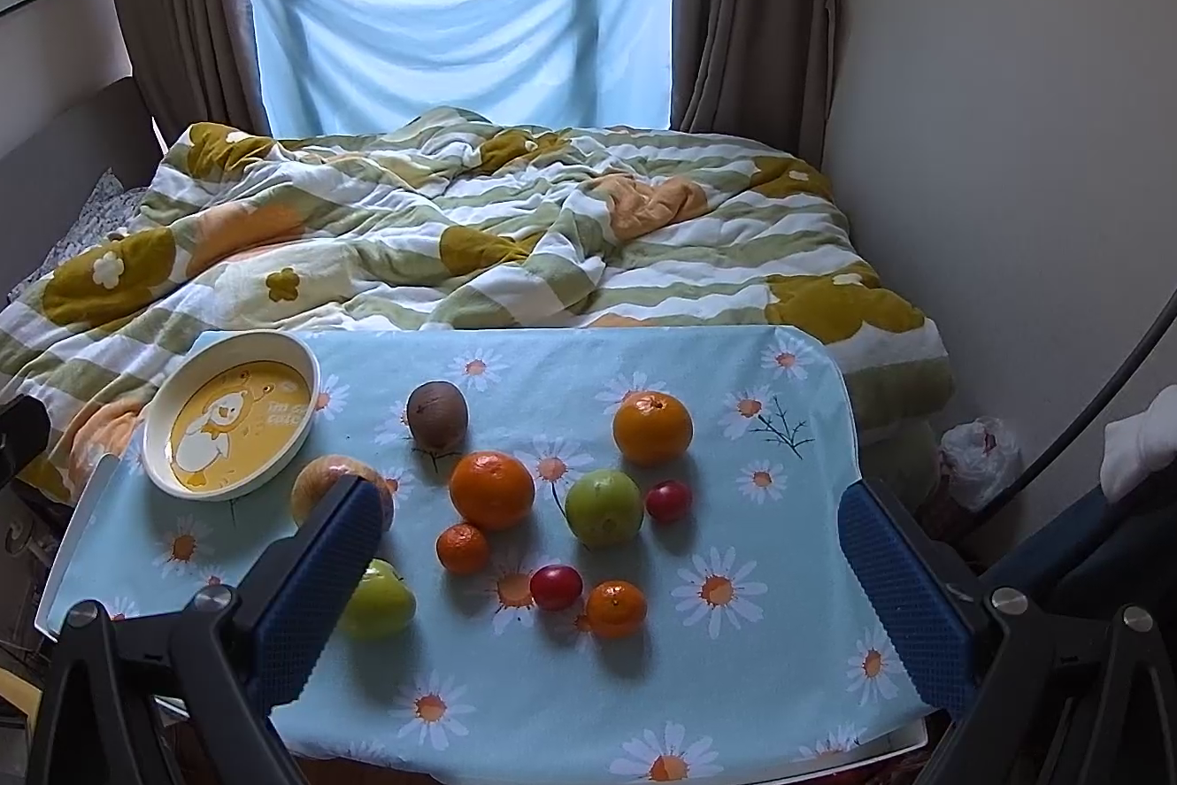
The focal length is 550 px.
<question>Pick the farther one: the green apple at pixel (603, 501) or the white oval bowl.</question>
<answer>It's the white oval bowl.</answer>
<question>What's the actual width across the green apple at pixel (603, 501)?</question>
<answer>I'd estimate 0.050m.</answer>
